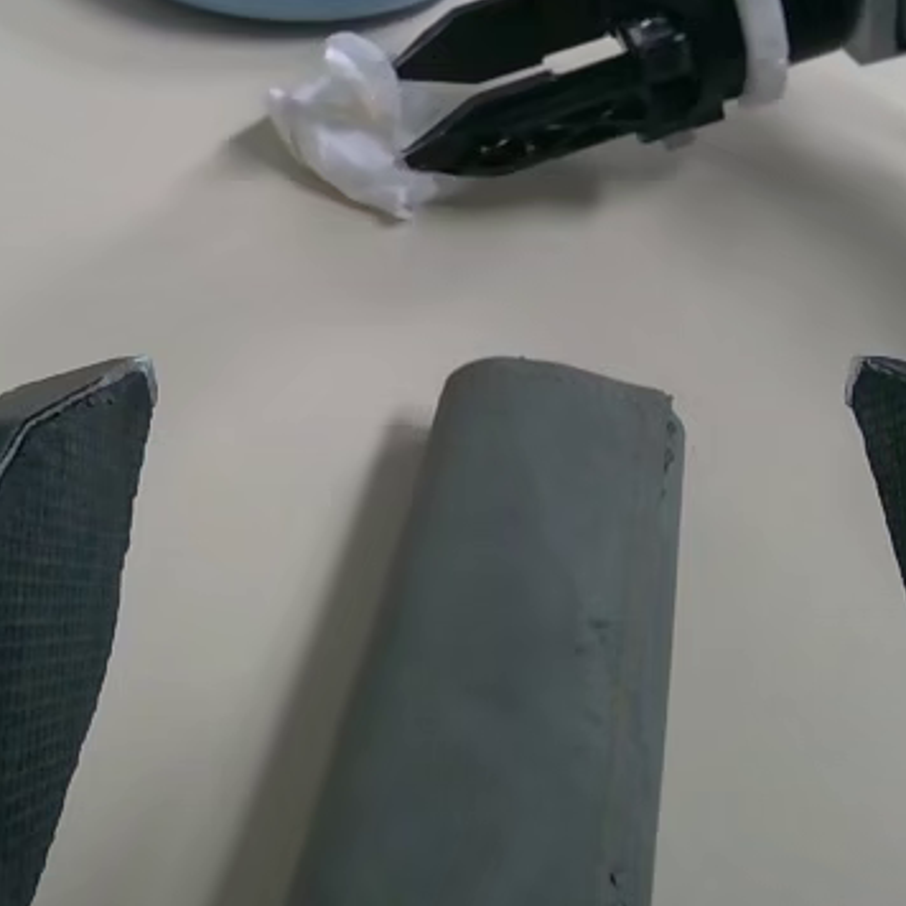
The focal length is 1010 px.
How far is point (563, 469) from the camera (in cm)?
21.4
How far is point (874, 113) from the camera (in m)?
0.38
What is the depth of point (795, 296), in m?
0.31
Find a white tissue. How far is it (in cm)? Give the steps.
Pixel: (352, 118)
Endpoints: (336, 187), (398, 79)
Span in the image = sqrt((398 - 336)^2 + (187 - 79)^2) = 125 px
Real span ≈ 3.9 cm
Distance = focal length * real span / span in the image = 1010 * 3.9 / 125 = 31.5 cm
